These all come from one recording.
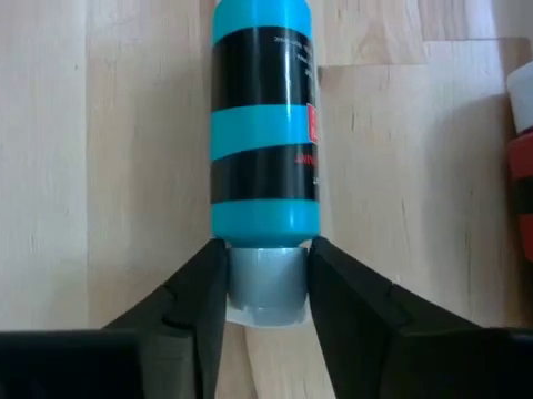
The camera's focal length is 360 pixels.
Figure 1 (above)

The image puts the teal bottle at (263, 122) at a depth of 10cm.
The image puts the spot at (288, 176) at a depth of 10cm.
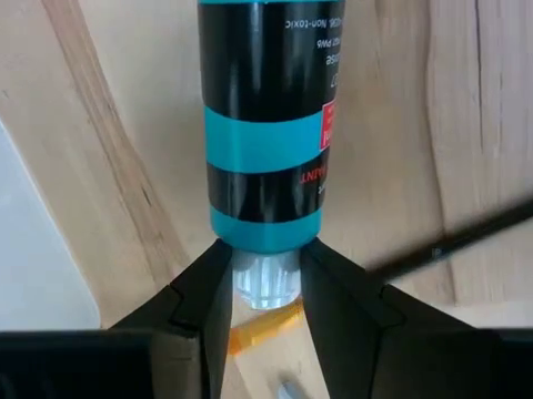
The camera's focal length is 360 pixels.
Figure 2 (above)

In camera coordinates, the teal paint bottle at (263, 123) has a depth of 8cm.
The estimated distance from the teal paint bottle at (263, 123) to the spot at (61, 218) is 10cm.
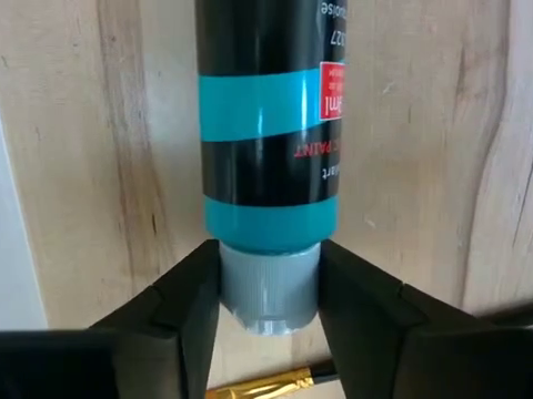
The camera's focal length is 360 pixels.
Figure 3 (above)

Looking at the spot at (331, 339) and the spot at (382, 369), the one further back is the spot at (331, 339).
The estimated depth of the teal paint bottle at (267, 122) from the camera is 8cm.
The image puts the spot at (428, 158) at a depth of 11cm.
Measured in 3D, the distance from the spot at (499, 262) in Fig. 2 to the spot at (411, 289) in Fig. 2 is 3cm.
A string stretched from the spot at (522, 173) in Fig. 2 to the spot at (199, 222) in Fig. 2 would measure 11cm.
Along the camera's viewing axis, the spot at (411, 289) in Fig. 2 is 14cm out.
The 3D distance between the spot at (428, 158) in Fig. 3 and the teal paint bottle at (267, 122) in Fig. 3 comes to 6cm.
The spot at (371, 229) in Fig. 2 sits 13cm from the camera.
